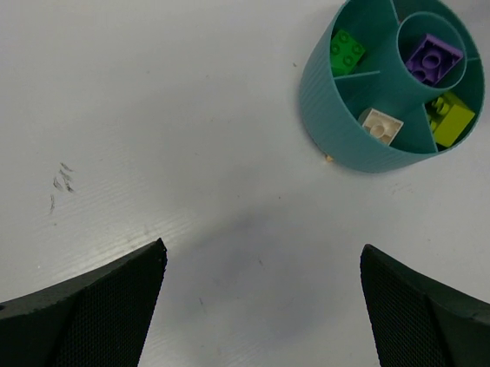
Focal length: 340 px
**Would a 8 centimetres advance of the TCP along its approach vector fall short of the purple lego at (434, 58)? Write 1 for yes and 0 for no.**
1

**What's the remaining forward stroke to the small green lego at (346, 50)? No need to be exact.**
approx. 23 centimetres

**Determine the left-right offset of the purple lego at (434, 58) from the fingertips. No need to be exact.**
13 centimetres right

